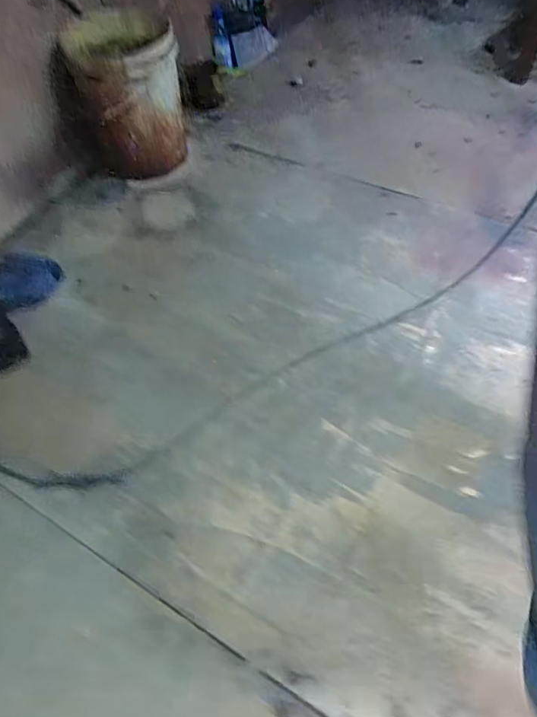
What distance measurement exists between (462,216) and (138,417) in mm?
1073

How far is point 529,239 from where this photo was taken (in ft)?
4.154

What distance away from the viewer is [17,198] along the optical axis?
134.2 centimetres

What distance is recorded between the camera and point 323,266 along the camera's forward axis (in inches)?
51.23

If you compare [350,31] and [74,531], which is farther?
[350,31]

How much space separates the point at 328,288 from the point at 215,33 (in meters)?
1.227

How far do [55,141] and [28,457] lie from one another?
2.863 feet

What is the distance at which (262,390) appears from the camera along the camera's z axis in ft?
3.494

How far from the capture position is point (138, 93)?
124.4cm

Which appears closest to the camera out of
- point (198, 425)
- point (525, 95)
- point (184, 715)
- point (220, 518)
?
point (184, 715)

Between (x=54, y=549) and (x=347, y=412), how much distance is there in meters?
0.615

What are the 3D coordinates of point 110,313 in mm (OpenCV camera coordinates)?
(-378, -107, 1174)

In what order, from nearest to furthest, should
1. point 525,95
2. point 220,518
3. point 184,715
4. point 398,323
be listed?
point 184,715 → point 220,518 → point 398,323 → point 525,95

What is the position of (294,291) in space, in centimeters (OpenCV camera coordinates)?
(6.6, -17.0, 124.5)

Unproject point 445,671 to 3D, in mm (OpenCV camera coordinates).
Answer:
(266, 470, 739)

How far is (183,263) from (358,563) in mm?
823

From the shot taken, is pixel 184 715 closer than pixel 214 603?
Yes

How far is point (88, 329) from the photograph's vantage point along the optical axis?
3.791ft

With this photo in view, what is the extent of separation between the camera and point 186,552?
0.849 m

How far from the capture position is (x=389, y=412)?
3.351 feet

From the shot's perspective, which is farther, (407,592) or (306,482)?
(306,482)

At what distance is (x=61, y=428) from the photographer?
1.005 m

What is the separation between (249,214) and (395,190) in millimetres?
445
